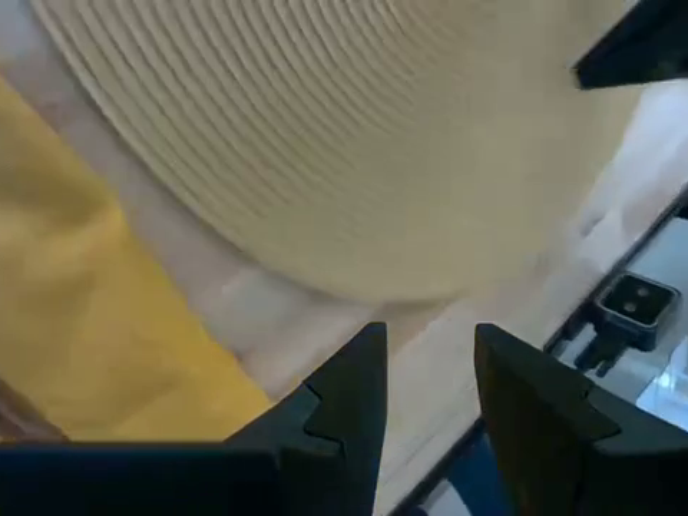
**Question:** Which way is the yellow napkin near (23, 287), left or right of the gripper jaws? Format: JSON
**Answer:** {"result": "left"}

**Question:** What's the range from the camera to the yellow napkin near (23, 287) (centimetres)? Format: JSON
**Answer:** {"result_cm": 13.4}

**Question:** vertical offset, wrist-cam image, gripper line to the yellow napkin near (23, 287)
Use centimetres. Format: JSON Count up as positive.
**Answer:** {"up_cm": 0.3}

